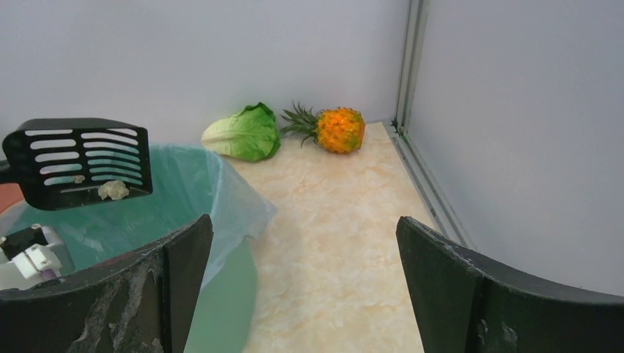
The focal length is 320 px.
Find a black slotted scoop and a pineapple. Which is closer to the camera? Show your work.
Black slotted scoop: at (107, 143), depth ≈ 33.5 cm
Pineapple: at (334, 126), depth ≈ 67.6 cm
Comparison: 33.5 < 67.6
Closer: black slotted scoop
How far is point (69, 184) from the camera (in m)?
0.33
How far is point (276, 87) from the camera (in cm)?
72.2
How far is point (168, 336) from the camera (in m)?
0.10
